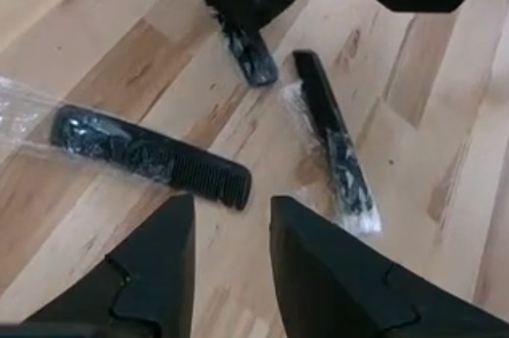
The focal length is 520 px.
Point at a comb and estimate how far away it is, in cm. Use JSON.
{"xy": [94, 136], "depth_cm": 30.4}
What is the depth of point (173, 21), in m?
0.363
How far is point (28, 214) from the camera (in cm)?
27.2
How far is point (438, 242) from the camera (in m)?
0.382
